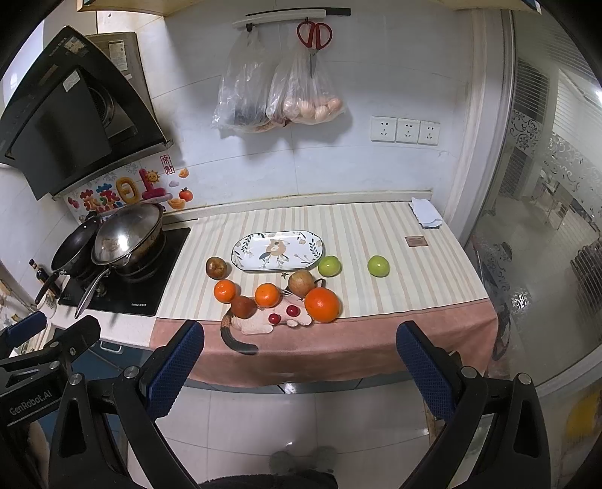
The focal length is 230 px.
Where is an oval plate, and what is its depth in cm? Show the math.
Position in the image: (248, 259)
Edge pixels: (231, 254), (324, 249)
Span in the image = √((324 - 231)² + (254 - 249)²) = 93 px
Actual span ≈ 28.6 cm
Distance = focal length · actual span / span in the image = 230 · 28.6 / 93 = 70.7 cm
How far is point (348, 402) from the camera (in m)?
1.021
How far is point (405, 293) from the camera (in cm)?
57.1
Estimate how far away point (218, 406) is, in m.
1.035
